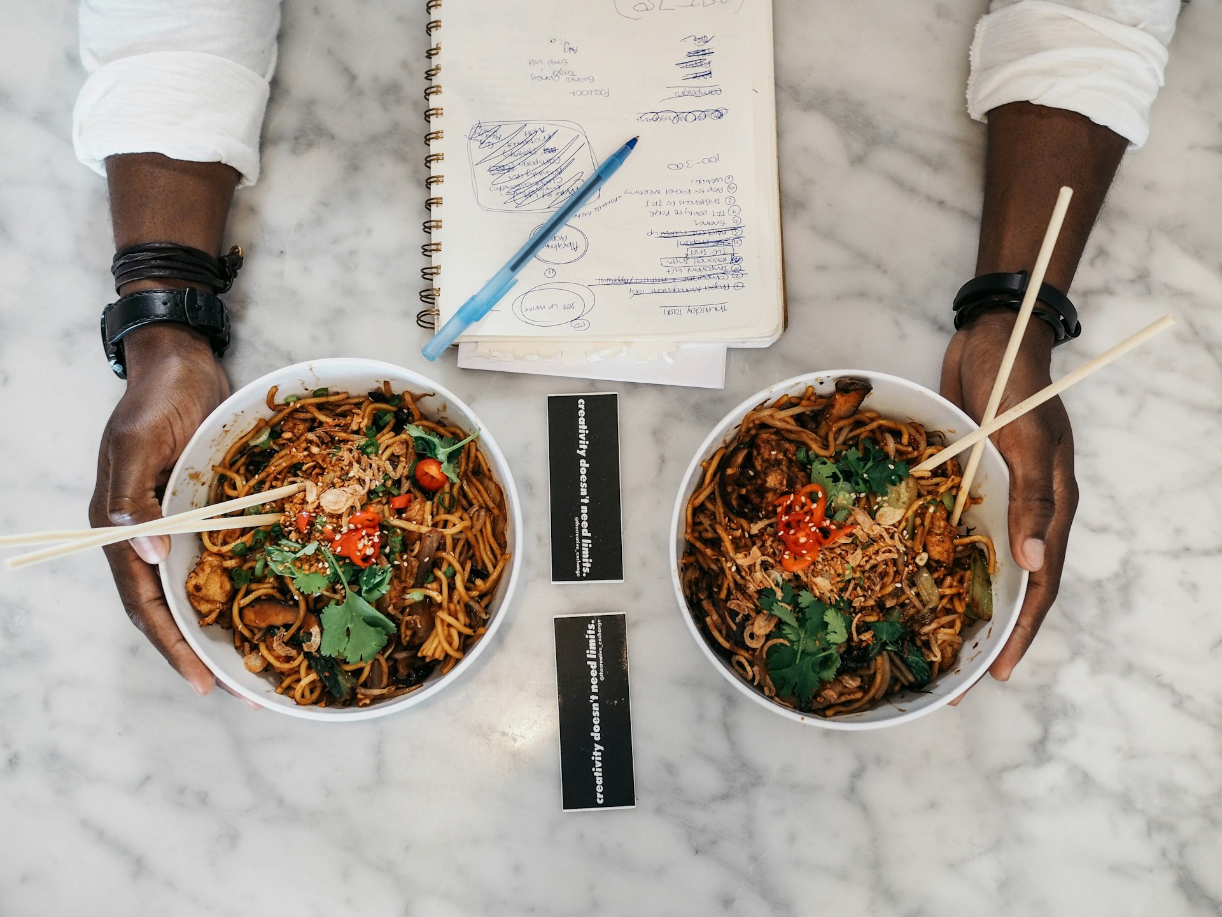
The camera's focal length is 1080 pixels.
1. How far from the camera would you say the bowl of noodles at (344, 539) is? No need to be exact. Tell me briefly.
The range from the camera to the bowl of noodles at (344, 539) is 482mm.
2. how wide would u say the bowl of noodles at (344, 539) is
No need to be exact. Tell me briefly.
The estimated width of the bowl of noodles at (344, 539) is 165mm.
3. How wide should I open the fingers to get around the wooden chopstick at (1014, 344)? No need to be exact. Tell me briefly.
The real-world width of the wooden chopstick at (1014, 344) is close to 5mm.
